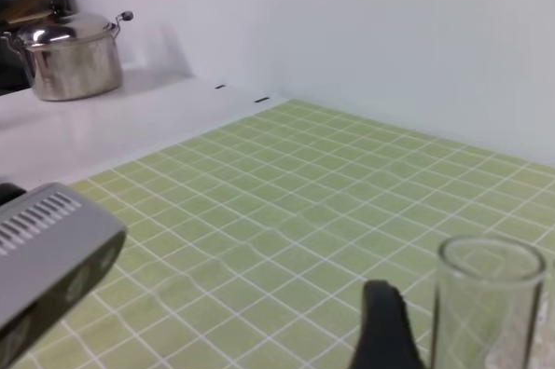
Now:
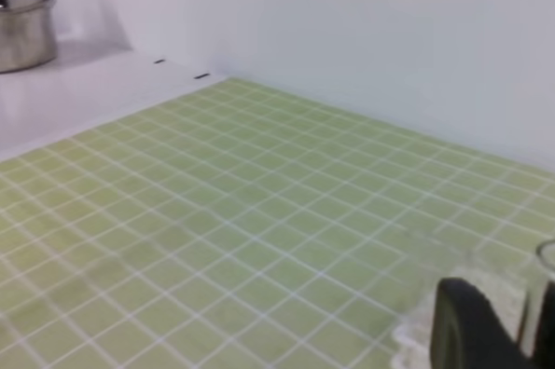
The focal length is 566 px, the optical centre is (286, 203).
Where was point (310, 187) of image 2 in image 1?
[379, 207]
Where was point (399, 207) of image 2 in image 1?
[477, 228]
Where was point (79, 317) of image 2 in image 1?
[150, 337]
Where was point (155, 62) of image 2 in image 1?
[216, 88]
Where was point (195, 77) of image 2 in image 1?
[255, 101]
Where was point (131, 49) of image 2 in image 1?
[192, 76]
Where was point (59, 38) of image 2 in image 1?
[124, 67]
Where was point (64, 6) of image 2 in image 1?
[128, 36]
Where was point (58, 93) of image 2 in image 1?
[124, 118]
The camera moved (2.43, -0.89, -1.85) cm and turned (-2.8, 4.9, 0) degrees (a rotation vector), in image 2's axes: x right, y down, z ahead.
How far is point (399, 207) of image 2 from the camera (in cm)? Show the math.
Same point in image 1: (477, 228)
Lens distortion: small
Without the rotation = (477, 228) rotated by (2.8, -4.9, 0) degrees = (424, 200)
Parallax in x = 424 - 399 = 25 px
Pixels from centre = 424 - 286 = 138 px
Depth = (focal length * move right - pixels from centre * move ahead) / parallax = (566 * 2.43 - 138 * (-1.85)) / 25 = (1375.38 - (-255.3)) / 25 = 1630.68 / 25 = 65.2 cm
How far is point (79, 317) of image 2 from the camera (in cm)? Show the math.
Same point in image 1: (150, 337)
Lens distortion: small
Without the rotation = (150, 337) rotated by (2.8, -4.9, 0) degrees = (99, 311)
Parallax in x = 99 - 79 = 20 px
Pixels from centre = 99 - 286 = -187 px
Depth = (focal length * move right - pixels from centre * move ahead) / parallax = (566 * 2.43 - (-187) * (-1.85)) / 20 = (1375.38 - 345.95) / 20 = 1029.43 / 20 = 51.5 cm
